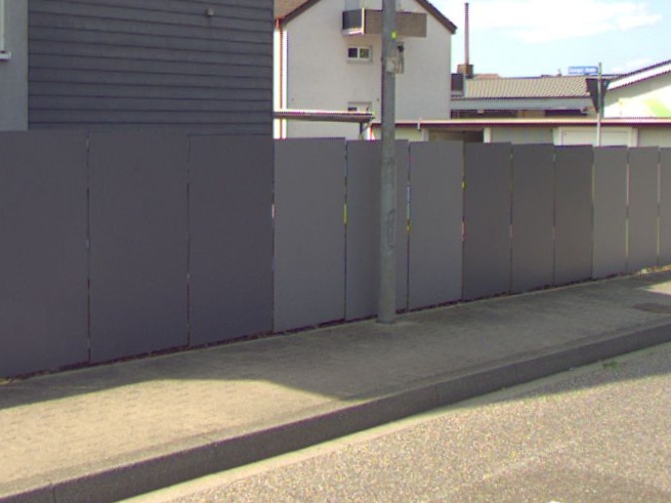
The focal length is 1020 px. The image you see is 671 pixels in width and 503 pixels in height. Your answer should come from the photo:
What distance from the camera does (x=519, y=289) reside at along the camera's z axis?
35.6 ft

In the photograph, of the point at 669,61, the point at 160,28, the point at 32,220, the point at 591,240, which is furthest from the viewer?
the point at 669,61

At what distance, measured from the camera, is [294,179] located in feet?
25.7

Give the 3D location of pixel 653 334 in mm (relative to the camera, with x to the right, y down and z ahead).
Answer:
(2457, 606, 9188)

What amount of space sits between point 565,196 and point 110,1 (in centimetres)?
511

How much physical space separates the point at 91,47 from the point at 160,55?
0.93m

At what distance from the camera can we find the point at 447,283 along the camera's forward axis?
9665 mm

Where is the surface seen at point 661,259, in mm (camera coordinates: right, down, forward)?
(3758, 47, 13566)

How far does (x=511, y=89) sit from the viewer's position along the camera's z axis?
2977 inches

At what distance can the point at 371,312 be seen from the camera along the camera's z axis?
8801 mm

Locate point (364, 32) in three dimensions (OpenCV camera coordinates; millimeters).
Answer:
(1349, -10476, 51658)

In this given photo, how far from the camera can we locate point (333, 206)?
8.21 m

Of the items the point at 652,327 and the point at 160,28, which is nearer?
the point at 652,327

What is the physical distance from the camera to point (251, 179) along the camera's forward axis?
740 cm

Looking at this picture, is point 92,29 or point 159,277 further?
point 92,29

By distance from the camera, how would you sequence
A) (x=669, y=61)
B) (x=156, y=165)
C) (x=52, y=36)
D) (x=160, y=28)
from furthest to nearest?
(x=669, y=61) → (x=160, y=28) → (x=52, y=36) → (x=156, y=165)

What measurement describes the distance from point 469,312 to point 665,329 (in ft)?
5.18

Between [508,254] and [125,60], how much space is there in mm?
4159

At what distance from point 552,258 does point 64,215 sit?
6.42 metres

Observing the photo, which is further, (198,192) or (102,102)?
(102,102)

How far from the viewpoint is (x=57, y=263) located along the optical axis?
6.01 m

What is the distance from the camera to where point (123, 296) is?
21.2 ft

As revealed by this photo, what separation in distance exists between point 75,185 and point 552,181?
6293mm
